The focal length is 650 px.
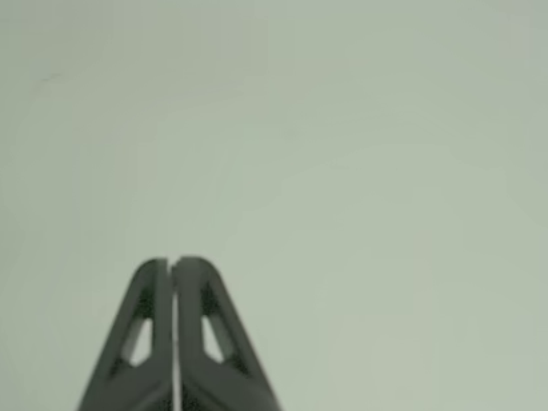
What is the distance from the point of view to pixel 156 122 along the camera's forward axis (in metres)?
0.65

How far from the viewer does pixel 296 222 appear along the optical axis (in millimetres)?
720

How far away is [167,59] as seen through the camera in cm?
62.0

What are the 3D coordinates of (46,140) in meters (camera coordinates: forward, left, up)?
(0.636, 0.231, 0.067)

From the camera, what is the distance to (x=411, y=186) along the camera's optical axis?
28.36 inches

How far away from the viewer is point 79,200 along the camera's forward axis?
672 millimetres

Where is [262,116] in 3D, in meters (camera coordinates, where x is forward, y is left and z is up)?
(0.661, 0.014, 0.089)

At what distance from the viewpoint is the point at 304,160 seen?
69.0cm

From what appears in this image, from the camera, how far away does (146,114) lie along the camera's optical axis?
641mm

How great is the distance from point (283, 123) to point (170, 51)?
0.14 meters

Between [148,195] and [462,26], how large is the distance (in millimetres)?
345

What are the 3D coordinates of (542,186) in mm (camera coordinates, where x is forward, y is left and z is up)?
(740, -278, 20)

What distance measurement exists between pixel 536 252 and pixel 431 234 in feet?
0.41

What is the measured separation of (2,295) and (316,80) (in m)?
0.42

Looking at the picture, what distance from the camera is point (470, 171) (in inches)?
28.37

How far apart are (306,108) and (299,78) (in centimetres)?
3.2

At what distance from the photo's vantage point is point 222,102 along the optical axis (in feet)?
2.12

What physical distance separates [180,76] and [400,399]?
0.50m
